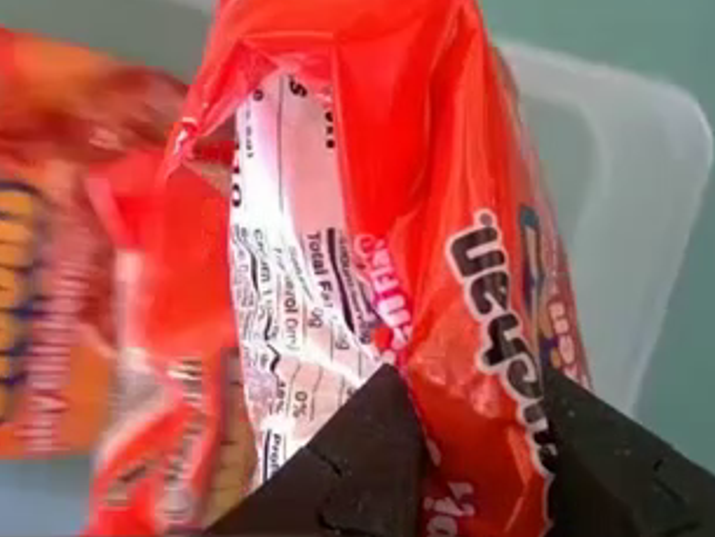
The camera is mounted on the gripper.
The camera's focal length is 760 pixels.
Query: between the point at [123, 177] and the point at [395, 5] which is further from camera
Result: The point at [123, 177].
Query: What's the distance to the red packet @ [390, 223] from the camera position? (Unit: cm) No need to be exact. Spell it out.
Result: Nine centimetres.
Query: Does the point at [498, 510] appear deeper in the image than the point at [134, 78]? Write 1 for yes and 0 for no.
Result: 0
